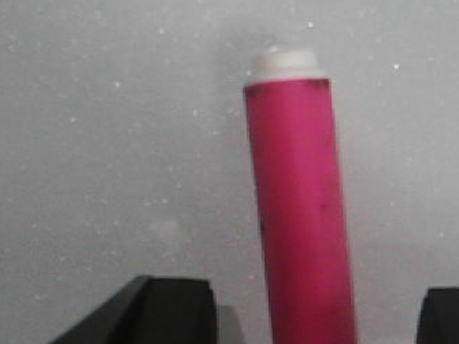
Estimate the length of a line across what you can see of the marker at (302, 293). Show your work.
Physical span ≈ 1.5 cm
Edge pixels: (268, 297), (351, 288)
Span in the image = √((351 − 268)² + (297 − 288)²) = 83 px
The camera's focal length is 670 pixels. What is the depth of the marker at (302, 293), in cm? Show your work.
Depth = focal length × physical span ÷ span in the image = 670 × 1.5 ÷ 83 = 12.1 cm
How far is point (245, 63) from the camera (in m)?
0.13
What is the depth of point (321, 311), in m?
0.12
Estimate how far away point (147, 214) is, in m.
0.13
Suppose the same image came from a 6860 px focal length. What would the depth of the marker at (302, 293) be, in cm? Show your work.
Depth = focal length × physical span ÷ span in the image = 6860 × 1.5 ÷ 83 = 124.0 cm
